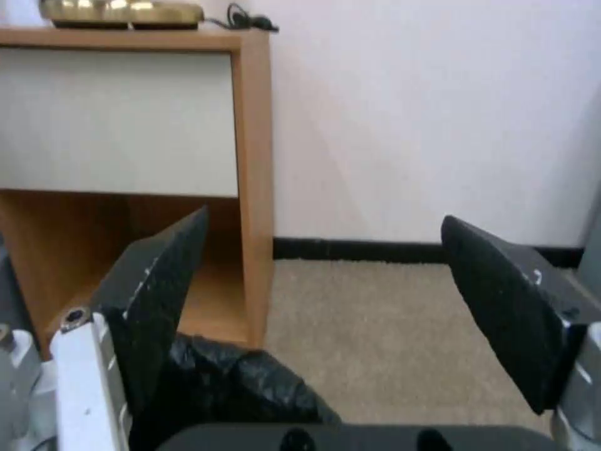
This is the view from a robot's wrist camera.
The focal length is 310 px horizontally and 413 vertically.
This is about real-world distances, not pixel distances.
Measured point to point, pixel 10,285 and pixel 490,46 are 985 millimeters apart.
Measured point to point, pixel 474,411 and pixel 24,188 are 779 millimeters apart.
Measured point to point, pixel 456,369 and pixel 462,382 are 24 millimeters apart.
